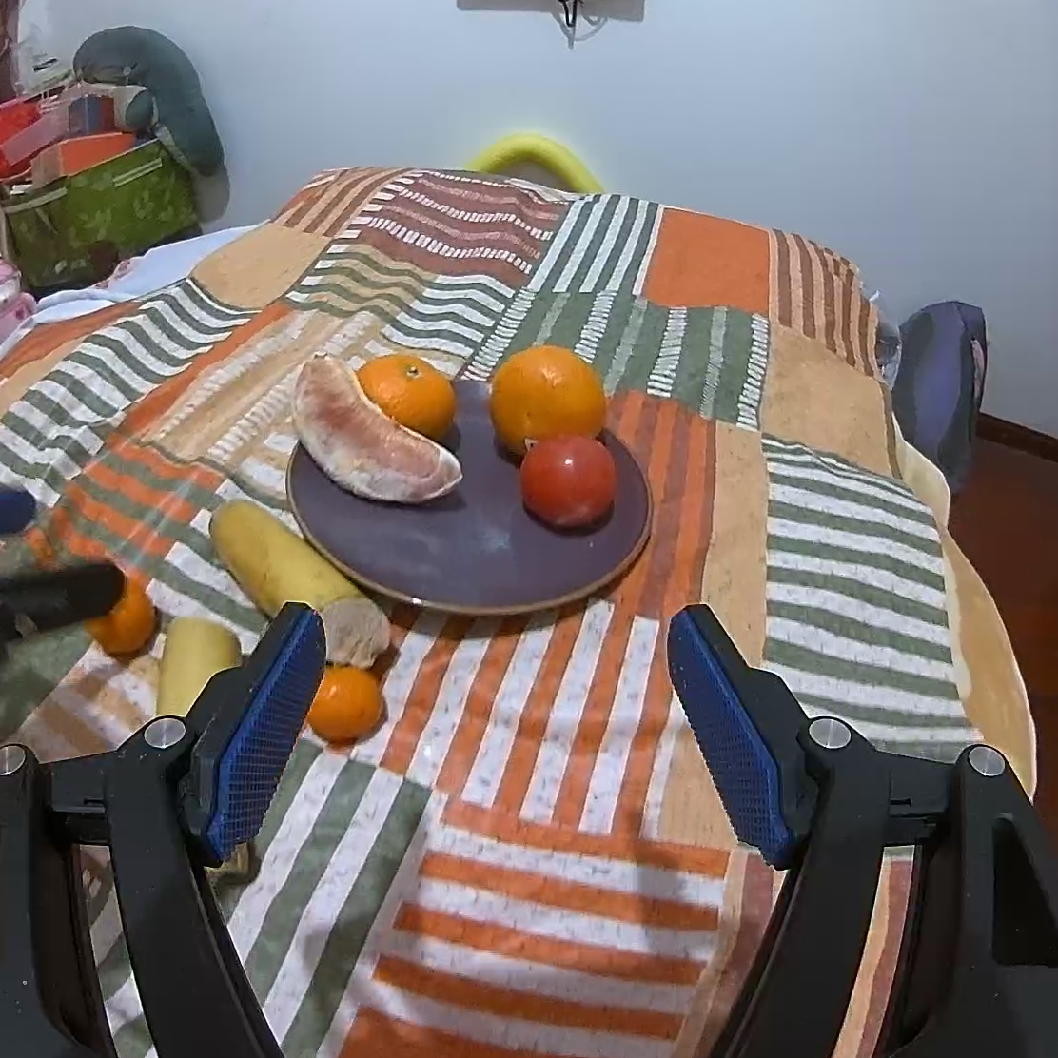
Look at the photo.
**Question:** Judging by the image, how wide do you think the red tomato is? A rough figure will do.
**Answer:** 5 centimetres

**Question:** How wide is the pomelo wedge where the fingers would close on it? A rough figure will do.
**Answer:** 4 centimetres

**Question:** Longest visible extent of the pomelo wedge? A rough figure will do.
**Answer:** 9 centimetres

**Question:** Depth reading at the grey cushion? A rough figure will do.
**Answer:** 113 centimetres

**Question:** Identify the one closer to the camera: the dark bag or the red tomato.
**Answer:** the red tomato

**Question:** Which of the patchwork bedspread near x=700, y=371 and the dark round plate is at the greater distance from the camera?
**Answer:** the patchwork bedspread

